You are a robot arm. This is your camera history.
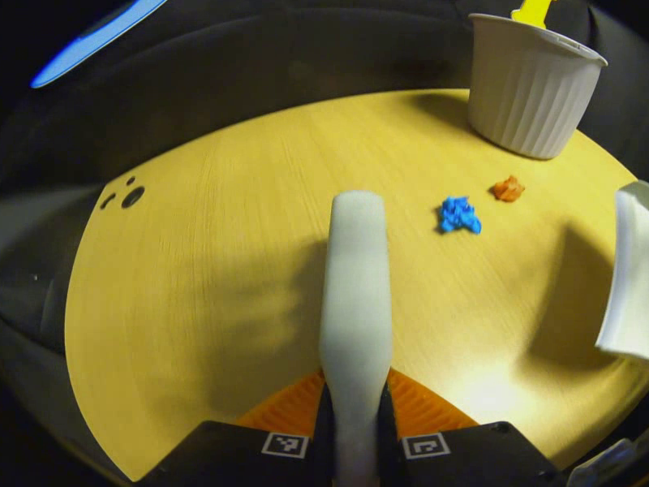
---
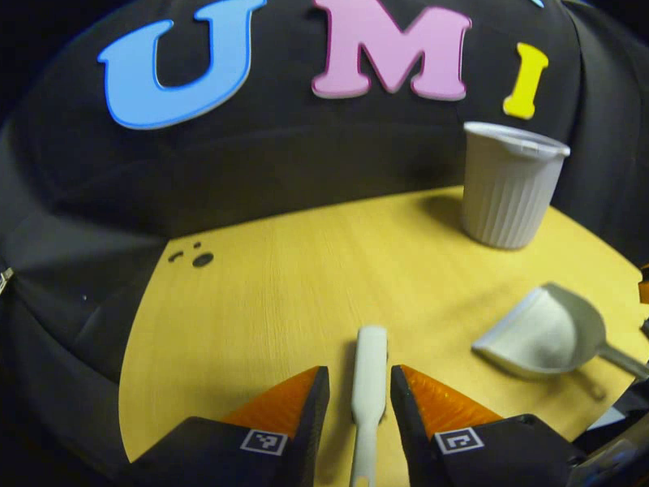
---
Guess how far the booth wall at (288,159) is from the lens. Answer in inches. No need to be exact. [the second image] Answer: 18
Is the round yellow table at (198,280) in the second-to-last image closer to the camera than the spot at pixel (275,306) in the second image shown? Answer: yep
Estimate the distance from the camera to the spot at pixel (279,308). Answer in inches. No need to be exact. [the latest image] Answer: 14
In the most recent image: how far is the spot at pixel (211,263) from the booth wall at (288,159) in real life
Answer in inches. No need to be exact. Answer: 10
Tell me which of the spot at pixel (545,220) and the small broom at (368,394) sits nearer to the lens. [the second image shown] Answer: small broom at (368,394)
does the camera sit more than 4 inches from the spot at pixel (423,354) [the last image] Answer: yep
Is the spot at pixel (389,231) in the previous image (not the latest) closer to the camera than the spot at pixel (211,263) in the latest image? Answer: yep
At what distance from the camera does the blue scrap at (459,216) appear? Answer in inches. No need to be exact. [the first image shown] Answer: 9
